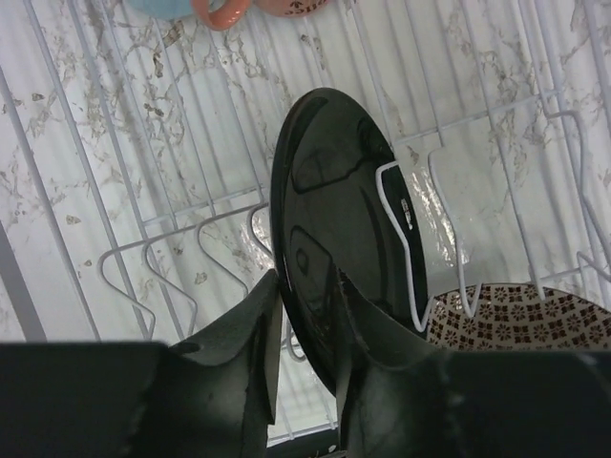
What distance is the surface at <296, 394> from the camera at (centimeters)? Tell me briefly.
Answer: Depth: 27.5 cm.
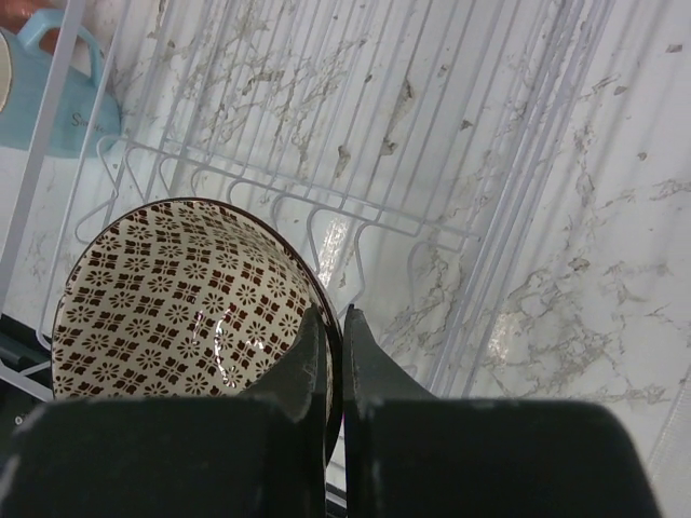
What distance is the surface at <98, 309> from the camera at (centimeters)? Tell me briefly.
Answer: Depth: 16.8 cm.
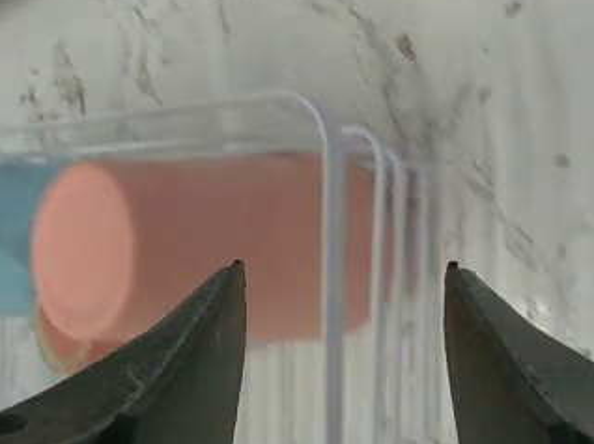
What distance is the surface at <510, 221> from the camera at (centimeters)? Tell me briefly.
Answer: Depth: 31.4 cm.
